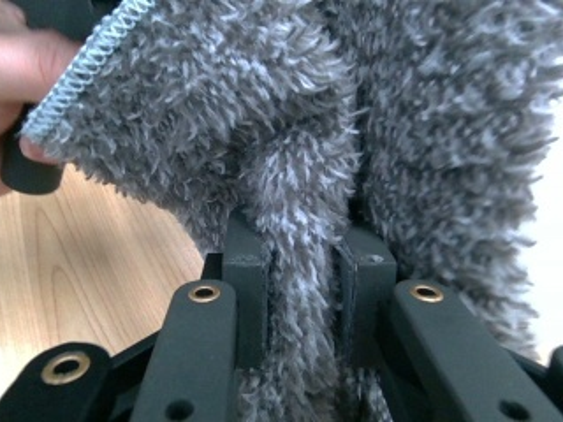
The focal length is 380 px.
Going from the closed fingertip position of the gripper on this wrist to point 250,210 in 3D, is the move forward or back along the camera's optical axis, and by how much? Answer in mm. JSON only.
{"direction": "back", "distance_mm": 22}

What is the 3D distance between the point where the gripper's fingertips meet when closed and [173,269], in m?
0.133

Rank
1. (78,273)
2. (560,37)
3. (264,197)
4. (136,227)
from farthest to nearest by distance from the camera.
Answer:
(136,227), (78,273), (264,197), (560,37)

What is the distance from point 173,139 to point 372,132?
0.046 meters

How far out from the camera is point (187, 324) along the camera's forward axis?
0.202 ft

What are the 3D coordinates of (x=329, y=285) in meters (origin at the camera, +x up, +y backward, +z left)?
(-0.016, -0.082, -0.010)

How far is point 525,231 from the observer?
0.075 m

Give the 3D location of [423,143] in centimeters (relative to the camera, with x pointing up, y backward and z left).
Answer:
(1.4, -7.9, -2.8)

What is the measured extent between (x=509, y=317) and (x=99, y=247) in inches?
8.54

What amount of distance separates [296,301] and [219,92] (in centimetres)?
4.8

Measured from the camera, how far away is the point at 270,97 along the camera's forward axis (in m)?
0.082

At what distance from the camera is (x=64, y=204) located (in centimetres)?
24.6

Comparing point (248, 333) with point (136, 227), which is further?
point (136, 227)

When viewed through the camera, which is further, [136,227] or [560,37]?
[136,227]

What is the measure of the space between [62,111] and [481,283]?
11.4cm

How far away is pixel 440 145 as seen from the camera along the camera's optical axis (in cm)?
7.7

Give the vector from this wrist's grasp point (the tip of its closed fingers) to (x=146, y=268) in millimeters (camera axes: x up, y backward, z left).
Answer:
(-28, -110, 83)

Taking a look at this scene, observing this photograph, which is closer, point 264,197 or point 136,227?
point 264,197

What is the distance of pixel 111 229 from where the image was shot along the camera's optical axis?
237 millimetres

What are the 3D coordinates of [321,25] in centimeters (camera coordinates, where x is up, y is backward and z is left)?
(3.9, -8.2, -0.8)

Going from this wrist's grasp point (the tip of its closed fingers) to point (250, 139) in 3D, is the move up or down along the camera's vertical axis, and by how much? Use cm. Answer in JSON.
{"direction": "up", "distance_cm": 2.3}

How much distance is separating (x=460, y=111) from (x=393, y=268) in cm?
3.2

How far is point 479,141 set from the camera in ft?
0.239

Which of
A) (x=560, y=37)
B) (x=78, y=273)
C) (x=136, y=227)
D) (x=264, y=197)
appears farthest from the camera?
(x=136, y=227)

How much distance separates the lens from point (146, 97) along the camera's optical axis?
10.4 centimetres

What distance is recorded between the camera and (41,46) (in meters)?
0.108

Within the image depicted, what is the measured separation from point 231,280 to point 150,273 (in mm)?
162
